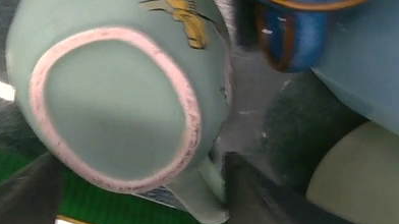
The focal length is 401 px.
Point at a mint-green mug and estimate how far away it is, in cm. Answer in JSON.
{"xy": [116, 80], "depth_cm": 10.0}
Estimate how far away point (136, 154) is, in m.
0.11
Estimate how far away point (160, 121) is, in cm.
10.3
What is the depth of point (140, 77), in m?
0.10
